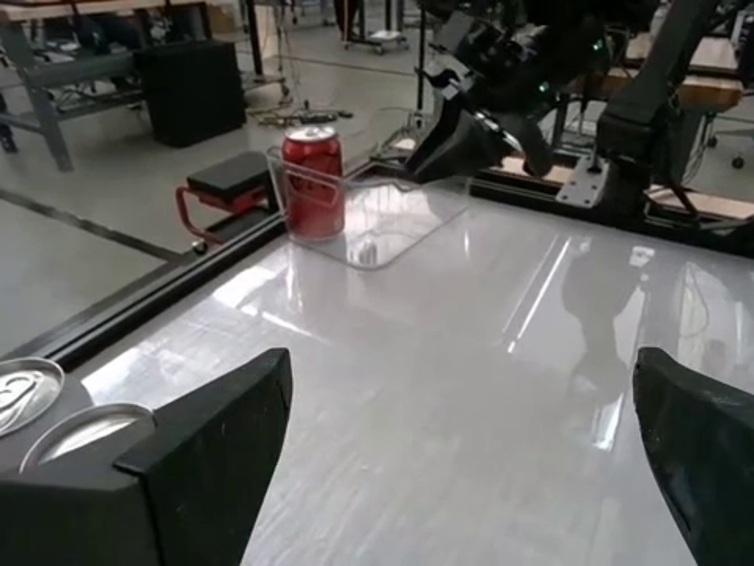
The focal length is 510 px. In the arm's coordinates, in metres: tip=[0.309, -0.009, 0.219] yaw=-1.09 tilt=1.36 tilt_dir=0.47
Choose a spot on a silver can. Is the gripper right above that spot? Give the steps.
Silver can: at (95, 423)
Where the gripper would land: below the picture
Gap right in the picture ~ -0.159 m
Gap up in the picture ~ 0.083 m
Picture right, in the arm's axes = (cos(yaw), sin(yaw)) = (cos(-1.09), sin(-1.09)) = (0.462, -0.887)
Picture up, in the arm's axes = (-sin(yaw), cos(yaw)) = (0.887, 0.462)
Move = gap right * picture right + gap up * picture up = -0.159 * (0.462, -0.887) + 0.083 * (0.887, 0.462) = (0.000, 0.179) m
Target = tip + move = (0.309, -0.009) + (0.000, 0.179) = (0.309, 0.170) m
Length of the move = sqrt(0.000**2 + 0.179**2) = 0.179 m
Lined up (within 0.02 m)? 0.179 >= 0.02, so no
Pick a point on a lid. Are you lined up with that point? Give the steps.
Lid: at (11, 392)
Where the gripper would land: below the picture
Gap right in the picture ~ -0.210 m
Gap up in the picture ~ 0.102 m
Picture right, in the arm's axes = (cos(yaw), sin(yaw)) = (cos(-1.09), sin(-1.09)) = (0.462, -0.887)
Picture up, in the arm's axes = (-sin(yaw), cos(yaw)) = (0.887, 0.462)
Move = gap right * picture right + gap up * picture up = -0.210 * (0.462, -0.887) + 0.102 * (0.887, 0.462) = (-0.007, 0.233) m
Target = tip + move = (0.309, -0.009) + (-0.007, 0.233) = (0.302, 0.224) m
Length of the move = sqrt((-0.007)**2 + 0.233**2) = 0.233 m
Lined up (within 0.02 m)? 0.233 >= 0.02, so no
